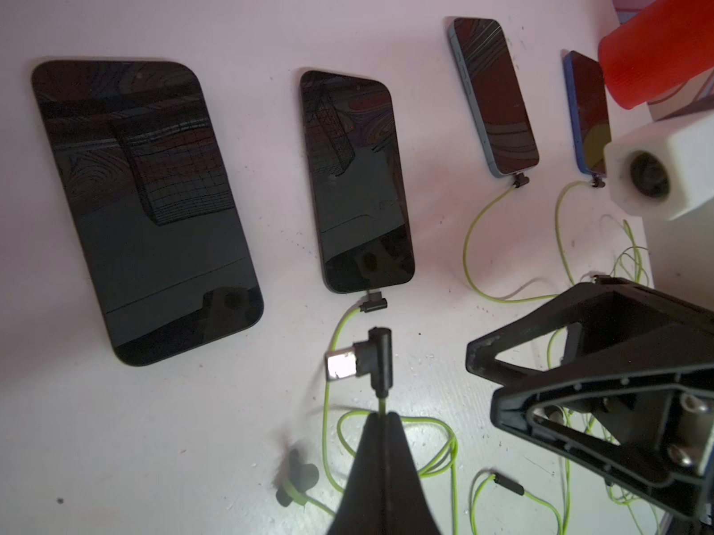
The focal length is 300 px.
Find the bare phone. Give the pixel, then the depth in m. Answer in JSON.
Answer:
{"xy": [143, 207], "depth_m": 0.166}

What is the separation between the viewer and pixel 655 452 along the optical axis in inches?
4.39

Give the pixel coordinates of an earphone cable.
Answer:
(382, 403)

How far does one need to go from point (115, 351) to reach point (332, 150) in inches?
6.45

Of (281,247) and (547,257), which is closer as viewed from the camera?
(281,247)

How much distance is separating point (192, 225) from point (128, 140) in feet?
0.17

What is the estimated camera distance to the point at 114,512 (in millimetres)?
153

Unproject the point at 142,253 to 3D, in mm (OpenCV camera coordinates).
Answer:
(-110, -7, 164)

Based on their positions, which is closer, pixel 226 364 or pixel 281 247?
pixel 226 364

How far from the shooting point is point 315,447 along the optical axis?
19.0 centimetres

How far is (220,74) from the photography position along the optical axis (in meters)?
0.20

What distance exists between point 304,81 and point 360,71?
5.3 cm

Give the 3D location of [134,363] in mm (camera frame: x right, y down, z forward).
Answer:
(-110, 44, 158)

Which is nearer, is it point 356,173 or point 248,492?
point 248,492

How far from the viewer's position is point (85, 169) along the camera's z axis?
0.16m

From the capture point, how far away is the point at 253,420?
0.588 feet

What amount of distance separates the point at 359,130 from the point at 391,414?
7.49 inches

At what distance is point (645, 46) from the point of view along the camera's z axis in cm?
34.5

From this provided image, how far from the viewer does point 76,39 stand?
170mm
